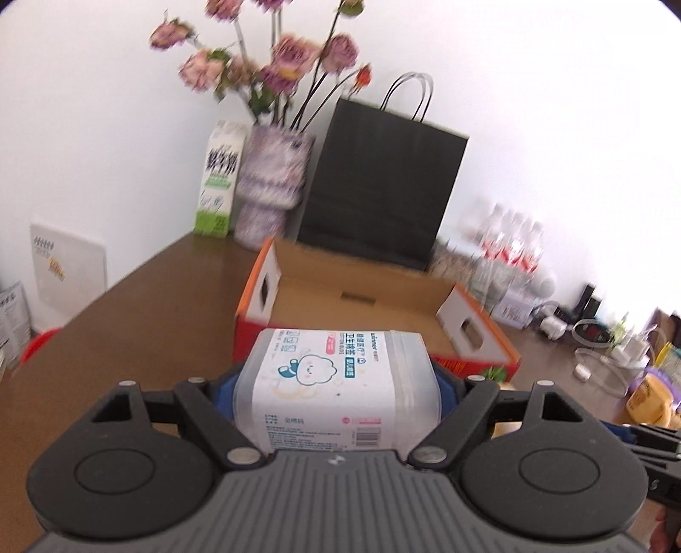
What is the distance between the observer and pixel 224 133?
1.792 feet

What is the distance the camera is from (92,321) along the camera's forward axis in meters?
0.293

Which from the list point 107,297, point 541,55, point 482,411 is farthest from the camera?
point 541,55

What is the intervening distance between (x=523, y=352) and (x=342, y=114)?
21.96 inches

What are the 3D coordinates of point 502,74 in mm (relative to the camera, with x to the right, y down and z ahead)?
(377, -484, 536)

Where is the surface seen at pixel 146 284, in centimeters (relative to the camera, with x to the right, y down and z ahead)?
(-27.4, -0.1, 39.7)

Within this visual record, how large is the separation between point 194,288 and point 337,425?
39.1 cm

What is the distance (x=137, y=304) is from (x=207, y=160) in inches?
13.25

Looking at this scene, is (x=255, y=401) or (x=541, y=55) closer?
(x=255, y=401)

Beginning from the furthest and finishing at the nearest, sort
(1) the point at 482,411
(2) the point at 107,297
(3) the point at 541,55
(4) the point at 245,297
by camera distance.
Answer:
1. (3) the point at 541,55
2. (2) the point at 107,297
3. (4) the point at 245,297
4. (1) the point at 482,411

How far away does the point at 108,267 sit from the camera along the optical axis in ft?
2.547

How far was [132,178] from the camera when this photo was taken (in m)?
0.670

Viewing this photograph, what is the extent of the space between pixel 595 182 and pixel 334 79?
0.722m

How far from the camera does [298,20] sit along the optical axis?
507 millimetres

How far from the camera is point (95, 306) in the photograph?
0.318 m

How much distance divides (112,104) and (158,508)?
0.949 metres

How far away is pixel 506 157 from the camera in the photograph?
61.8cm

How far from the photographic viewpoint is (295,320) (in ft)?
1.412

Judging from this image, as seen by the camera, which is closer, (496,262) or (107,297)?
(107,297)

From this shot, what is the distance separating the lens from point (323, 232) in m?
0.598

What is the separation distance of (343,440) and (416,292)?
45.6cm

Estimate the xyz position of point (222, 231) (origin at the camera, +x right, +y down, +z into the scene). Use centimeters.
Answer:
(-23.9, -11.2, 62.5)

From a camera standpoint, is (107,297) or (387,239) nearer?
(107,297)
